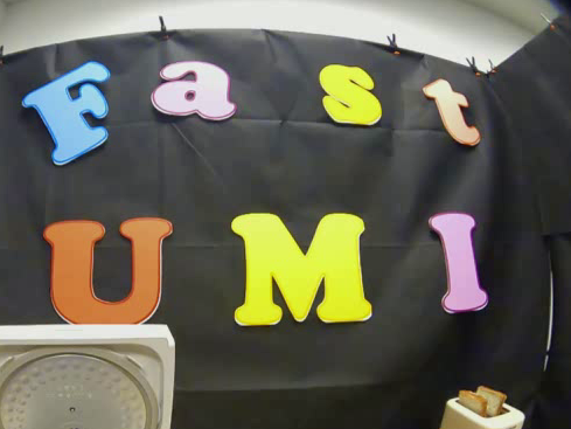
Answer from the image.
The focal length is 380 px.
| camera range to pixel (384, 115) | 1110 mm |
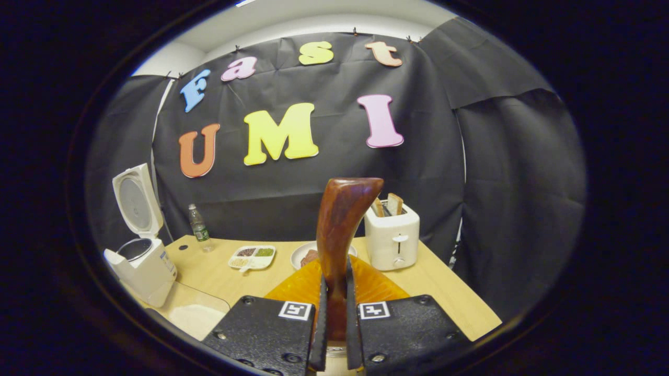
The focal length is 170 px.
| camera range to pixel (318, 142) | 685 mm |
